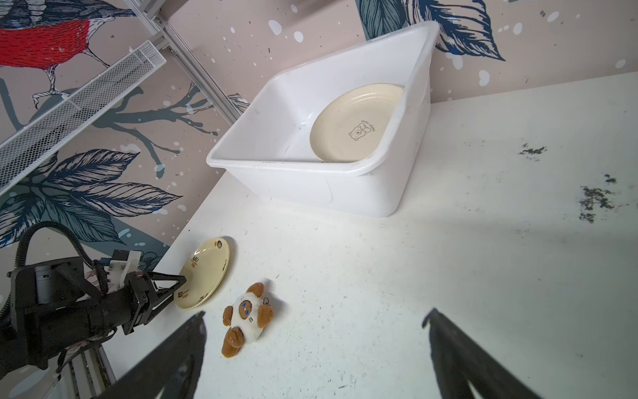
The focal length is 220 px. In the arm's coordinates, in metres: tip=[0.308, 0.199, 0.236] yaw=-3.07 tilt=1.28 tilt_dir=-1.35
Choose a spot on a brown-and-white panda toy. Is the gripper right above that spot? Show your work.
Brown-and-white panda toy: at (249, 315)
Where the gripper would land: (413, 387)
Gap right in the picture ≈ -0.212 m
Gap up in the picture ≈ 0.092 m
Picture right, in the arm's axes = (cos(yaw), sin(yaw)) = (cos(-3.07), sin(-3.07)) = (-0.997, -0.072)
Picture up, in the arm's axes = (-sin(yaw), cos(yaw)) = (0.072, -0.997)
Move = gap right × picture right + gap up × picture up = -0.212 × (-0.997, -0.072) + 0.092 × (0.072, -0.997) = (0.218, -0.076) m
Goal = tip + move = (0.308, 0.199) + (0.218, -0.076) = (0.526, 0.123) m
Distance to move = √(0.218² + (-0.076)²) = 0.231 m
Lined up (within 0.02 m)? 0.231 ≥ 0.02, so no
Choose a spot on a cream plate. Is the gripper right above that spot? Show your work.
Cream plate: at (349, 128)
Where the gripper would land: (413, 387)
Gap right in the picture ≈ 0.003 m
Gap up in the picture ≈ 0.376 m
Picture right, in the arm's axes = (cos(yaw), sin(yaw)) = (cos(-3.07), sin(-3.07)) = (-0.997, -0.072)
Picture up, in the arm's axes = (-sin(yaw), cos(yaw)) = (0.072, -0.997)
Move = gap right × picture right + gap up × picture up = 0.003 × (-0.997, -0.072) + 0.376 × (0.072, -0.997) = (0.024, -0.375) m
Goal = tip + move = (0.308, 0.199) + (0.024, -0.375) = (0.332, -0.176) m
Distance to move = √(0.024² + (-0.375)²) = 0.376 m
Lined up (within 0.02 m)? 0.376 ≥ 0.02, so no
